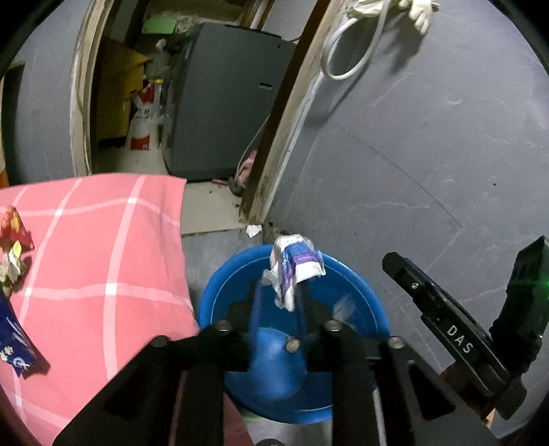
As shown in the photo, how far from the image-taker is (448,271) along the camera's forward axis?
401 mm

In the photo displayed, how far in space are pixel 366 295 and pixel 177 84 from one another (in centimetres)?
117.7

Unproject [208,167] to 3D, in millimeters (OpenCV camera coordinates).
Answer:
(-364, -347, 1064)

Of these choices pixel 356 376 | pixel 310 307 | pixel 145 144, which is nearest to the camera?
pixel 356 376

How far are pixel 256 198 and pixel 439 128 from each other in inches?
29.90

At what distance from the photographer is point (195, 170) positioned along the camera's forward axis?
103.3cm

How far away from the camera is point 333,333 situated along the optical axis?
2.89 inches

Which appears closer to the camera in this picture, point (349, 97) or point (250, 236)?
point (349, 97)

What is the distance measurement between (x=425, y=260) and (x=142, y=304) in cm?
60.3

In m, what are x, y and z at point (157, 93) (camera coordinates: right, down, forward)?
(-0.801, -0.935, 1.027)

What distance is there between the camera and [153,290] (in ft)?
0.426

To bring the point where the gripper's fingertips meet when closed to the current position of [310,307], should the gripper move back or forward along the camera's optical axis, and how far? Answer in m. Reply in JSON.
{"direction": "back", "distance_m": 0.035}

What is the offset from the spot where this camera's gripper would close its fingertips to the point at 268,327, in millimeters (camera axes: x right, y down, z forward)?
(-19, 202, 351)

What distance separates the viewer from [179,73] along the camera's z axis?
0.740 m

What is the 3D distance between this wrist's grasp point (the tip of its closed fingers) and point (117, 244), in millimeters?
132

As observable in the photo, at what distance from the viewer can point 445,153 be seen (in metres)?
0.376

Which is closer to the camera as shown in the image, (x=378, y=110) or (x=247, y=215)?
(x=378, y=110)

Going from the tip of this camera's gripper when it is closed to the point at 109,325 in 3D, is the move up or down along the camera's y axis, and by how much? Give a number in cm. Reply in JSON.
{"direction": "down", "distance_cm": 2.5}

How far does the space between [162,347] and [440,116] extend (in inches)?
25.74

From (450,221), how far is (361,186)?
1.007 ft

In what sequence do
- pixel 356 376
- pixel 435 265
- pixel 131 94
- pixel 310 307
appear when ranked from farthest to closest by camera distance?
pixel 131 94 > pixel 435 265 > pixel 310 307 > pixel 356 376

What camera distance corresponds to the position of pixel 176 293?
5.63 inches

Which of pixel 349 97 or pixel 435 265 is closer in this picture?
pixel 435 265

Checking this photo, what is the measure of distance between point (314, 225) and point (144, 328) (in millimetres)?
771

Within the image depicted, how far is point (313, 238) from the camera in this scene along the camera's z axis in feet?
2.757

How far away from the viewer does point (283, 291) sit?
12.5 cm

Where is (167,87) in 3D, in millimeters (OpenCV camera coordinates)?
(-723, -958, 1026)
